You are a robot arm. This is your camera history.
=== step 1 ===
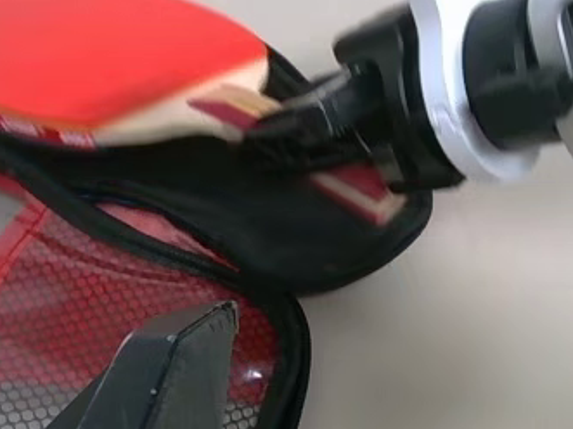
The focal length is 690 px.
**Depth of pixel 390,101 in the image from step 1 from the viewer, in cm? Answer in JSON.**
{"result_cm": 21.6}

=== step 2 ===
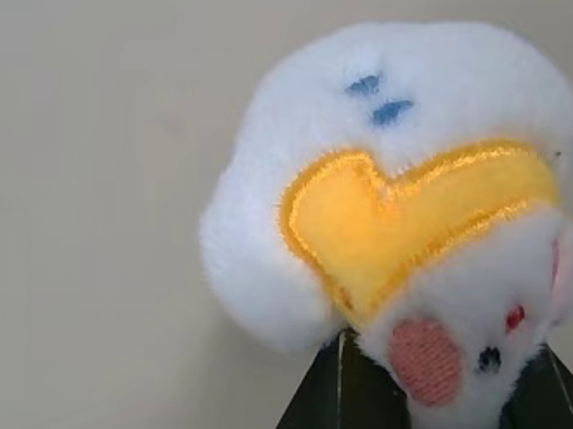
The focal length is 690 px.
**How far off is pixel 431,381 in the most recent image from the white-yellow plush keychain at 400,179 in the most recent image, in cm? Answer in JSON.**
{"result_cm": 2.2}

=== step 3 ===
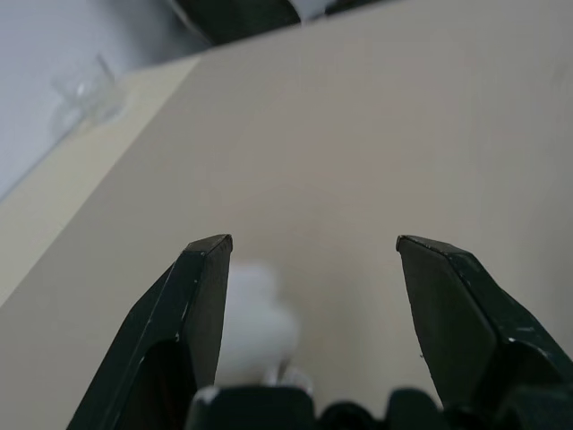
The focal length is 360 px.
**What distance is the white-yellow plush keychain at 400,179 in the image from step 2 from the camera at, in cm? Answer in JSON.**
{"result_cm": 7.4}

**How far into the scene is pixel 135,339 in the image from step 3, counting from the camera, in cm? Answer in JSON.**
{"result_cm": 6.0}

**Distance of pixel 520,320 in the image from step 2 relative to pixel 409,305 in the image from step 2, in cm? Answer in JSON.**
{"result_cm": 1.2}

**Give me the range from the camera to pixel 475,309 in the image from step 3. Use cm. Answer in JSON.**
{"result_cm": 6.4}

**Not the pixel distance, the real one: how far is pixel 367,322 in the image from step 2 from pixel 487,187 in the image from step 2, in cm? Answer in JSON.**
{"result_cm": 1.9}

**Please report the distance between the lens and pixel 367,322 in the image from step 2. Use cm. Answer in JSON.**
{"result_cm": 7.0}

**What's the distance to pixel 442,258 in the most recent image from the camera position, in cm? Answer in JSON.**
{"result_cm": 7.6}

